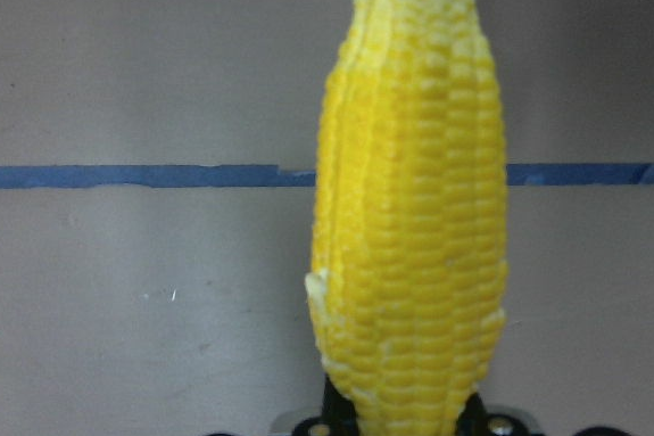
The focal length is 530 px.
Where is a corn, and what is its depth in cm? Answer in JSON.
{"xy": [406, 279], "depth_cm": 11.6}
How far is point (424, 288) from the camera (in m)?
0.12
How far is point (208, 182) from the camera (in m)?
0.23
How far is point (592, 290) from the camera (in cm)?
25.4
